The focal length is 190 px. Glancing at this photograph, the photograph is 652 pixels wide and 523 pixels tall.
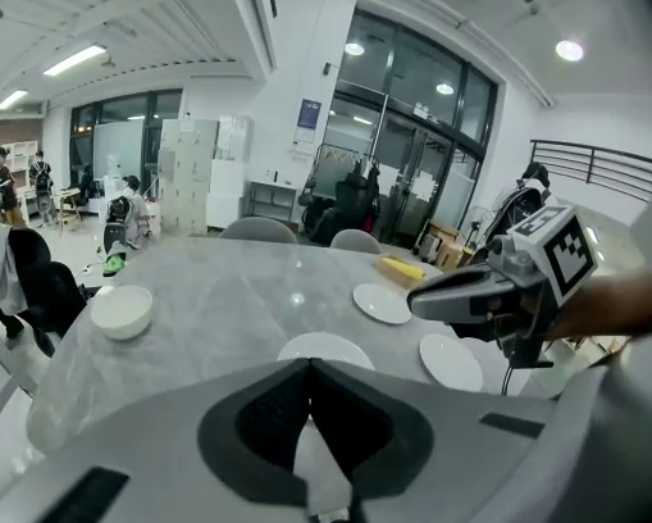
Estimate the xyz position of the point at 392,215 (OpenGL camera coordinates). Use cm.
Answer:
(134.6, 91.3, -378.4)

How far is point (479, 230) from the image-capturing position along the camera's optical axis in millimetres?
3530

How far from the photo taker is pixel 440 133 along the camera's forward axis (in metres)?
3.28

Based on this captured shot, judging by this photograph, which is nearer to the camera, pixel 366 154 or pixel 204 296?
pixel 204 296

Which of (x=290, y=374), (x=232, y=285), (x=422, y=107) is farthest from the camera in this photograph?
(x=422, y=107)

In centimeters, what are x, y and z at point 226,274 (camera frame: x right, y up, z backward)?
(-24.1, -3.2, -42.9)

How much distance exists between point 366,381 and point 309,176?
131.69 inches

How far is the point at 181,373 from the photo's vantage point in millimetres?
198

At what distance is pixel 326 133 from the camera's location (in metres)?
2.98

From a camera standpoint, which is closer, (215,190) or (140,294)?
(140,294)

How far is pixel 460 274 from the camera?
0.21 meters

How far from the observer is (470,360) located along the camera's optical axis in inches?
13.60

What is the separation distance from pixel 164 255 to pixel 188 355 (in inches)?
13.56

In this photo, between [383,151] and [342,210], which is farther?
[383,151]

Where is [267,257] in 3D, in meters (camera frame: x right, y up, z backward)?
(-0.177, 0.014, -0.564)

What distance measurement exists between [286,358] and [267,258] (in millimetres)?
346

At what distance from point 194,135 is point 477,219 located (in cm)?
545.2

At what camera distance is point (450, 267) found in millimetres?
3340

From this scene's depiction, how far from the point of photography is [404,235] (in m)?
3.95

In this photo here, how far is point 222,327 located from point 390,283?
501 millimetres

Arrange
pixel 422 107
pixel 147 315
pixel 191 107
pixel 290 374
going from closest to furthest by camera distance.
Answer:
pixel 290 374
pixel 147 315
pixel 191 107
pixel 422 107

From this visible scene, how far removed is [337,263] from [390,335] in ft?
1.04

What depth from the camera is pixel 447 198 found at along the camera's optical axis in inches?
148.53
